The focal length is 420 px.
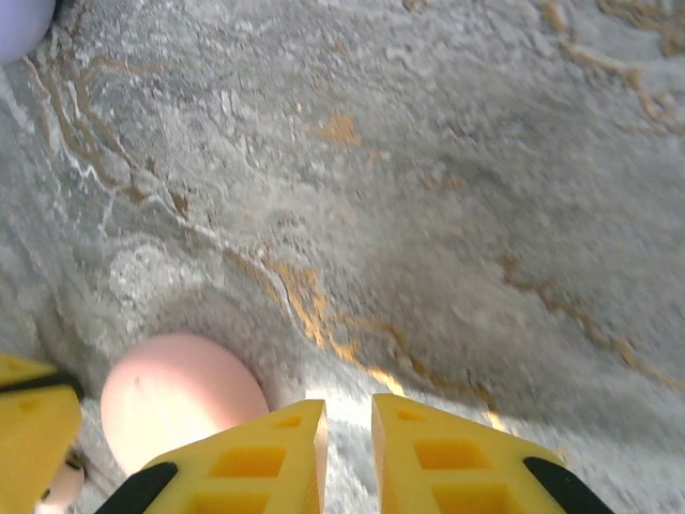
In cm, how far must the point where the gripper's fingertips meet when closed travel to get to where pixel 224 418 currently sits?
3.0

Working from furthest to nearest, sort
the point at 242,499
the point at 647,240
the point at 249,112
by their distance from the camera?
the point at 249,112
the point at 647,240
the point at 242,499

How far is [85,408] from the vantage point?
145 mm

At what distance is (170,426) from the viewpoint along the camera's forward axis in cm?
10.1

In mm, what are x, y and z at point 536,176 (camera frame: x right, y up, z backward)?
(38, 16, -83)

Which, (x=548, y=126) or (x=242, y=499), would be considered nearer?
(x=242, y=499)

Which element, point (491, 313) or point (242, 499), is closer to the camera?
point (242, 499)

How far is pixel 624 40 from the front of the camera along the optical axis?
0.240ft

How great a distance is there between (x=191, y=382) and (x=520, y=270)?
0.262 feet

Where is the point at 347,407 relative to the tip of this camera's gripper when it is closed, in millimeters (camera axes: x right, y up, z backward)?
(0, -4, -16)

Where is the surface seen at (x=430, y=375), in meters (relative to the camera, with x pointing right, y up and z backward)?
(0.021, -0.028, -0.100)

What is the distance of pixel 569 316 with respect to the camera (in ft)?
0.284

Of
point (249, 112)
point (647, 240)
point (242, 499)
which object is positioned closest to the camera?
point (242, 499)

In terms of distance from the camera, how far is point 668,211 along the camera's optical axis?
7.7cm

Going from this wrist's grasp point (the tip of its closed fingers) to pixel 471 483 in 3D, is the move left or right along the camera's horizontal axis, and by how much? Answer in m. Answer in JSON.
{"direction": "right", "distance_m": 0.017}

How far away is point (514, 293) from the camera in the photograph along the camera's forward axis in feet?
0.293

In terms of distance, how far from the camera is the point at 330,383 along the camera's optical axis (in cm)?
11.0

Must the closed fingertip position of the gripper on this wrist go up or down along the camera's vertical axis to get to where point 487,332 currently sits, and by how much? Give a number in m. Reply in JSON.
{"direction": "up", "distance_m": 0.019}

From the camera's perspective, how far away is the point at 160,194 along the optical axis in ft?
0.371

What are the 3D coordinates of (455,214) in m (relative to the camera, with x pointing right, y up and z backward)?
(0.024, 0.009, -0.090)

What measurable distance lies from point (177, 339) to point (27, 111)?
8.2cm

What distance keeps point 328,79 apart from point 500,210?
47mm

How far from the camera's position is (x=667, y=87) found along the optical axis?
73 millimetres

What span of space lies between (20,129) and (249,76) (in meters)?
0.080

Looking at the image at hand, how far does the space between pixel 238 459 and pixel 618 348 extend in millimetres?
77

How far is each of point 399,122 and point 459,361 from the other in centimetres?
5.5

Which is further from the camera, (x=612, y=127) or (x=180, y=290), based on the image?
(x=180, y=290)
